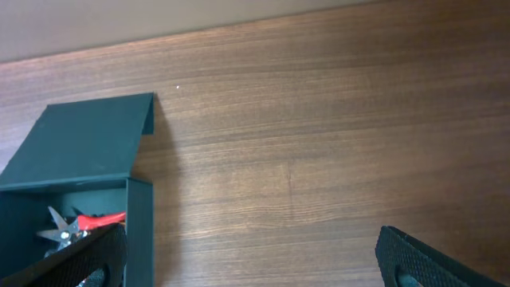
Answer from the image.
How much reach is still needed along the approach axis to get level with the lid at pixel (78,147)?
28.3 cm forward.

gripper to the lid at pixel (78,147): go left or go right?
Left!

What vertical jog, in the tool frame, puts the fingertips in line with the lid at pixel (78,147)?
10.0 cm down.

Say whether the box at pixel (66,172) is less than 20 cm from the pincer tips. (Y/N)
N.

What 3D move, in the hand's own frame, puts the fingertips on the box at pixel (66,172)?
26.8 cm left / 12.0 cm down / 24.2 cm forward.

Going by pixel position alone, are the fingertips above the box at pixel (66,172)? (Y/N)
N.

